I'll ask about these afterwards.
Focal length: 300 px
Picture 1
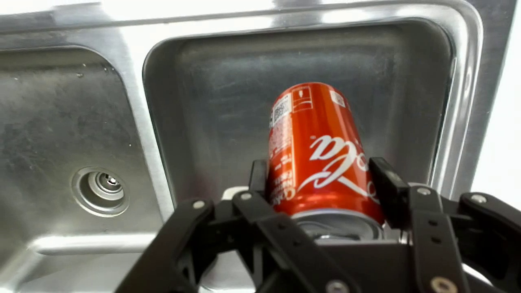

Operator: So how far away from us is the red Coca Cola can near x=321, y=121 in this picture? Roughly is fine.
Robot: 0.15 metres
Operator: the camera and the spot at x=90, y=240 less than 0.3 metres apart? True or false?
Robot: false
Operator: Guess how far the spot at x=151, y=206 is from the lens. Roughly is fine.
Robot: 0.58 metres
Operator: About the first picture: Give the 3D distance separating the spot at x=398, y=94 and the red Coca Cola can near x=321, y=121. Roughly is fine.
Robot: 0.35 metres
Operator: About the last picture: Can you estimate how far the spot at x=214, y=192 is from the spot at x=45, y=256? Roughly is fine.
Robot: 0.38 metres
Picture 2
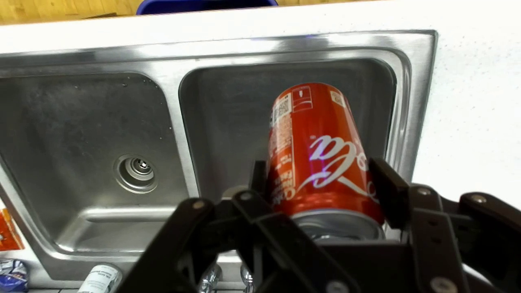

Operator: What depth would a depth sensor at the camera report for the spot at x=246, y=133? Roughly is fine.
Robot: 0.66 metres
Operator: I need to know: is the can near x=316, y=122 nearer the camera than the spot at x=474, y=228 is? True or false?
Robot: false
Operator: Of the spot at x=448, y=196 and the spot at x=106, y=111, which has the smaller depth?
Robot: the spot at x=448, y=196
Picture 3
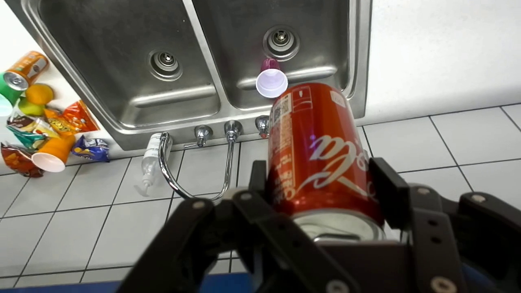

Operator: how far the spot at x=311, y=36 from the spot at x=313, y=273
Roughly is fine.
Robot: 0.87 metres
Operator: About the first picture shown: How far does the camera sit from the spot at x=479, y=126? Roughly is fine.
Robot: 0.34 metres
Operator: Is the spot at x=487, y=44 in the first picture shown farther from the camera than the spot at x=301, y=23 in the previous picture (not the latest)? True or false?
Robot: false
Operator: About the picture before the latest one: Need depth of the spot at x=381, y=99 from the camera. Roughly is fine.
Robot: 0.51 metres
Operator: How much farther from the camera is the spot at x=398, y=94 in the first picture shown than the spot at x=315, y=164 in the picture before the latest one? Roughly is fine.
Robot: 0.31 metres
